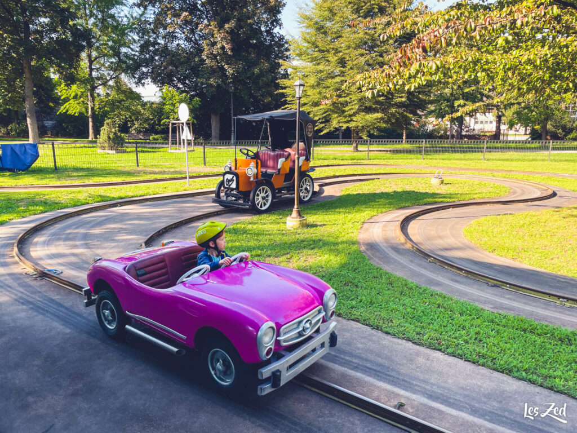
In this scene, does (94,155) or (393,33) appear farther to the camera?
(94,155)

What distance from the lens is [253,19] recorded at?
115 ft

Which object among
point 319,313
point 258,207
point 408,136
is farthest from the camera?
point 408,136

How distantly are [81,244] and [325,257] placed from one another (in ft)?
16.9

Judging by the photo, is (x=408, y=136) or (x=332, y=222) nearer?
(x=332, y=222)

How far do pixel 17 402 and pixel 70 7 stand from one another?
36.2m

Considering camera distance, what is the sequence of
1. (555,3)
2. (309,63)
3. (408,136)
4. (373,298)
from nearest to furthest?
(373,298) < (555,3) < (309,63) < (408,136)

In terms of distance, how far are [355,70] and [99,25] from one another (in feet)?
90.9

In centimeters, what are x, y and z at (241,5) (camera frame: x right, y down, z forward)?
(-430, -1922, 3588)

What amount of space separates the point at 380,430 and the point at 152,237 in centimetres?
681

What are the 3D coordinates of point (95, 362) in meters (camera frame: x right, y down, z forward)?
(-2.05, 1.55, 4.18)

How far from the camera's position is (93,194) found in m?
13.5

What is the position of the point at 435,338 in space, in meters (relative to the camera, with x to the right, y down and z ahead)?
(1.73, 1.43, 4.61)

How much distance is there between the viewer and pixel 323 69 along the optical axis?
2942cm

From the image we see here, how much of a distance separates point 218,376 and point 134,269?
1.58 meters

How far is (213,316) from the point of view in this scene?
3484 millimetres

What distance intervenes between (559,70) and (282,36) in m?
35.8

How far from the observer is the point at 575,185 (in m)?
16.5

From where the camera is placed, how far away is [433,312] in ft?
17.2

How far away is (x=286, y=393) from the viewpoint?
374 centimetres

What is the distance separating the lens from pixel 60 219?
34.2 ft

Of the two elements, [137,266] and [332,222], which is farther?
[332,222]

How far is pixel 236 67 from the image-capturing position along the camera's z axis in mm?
34406
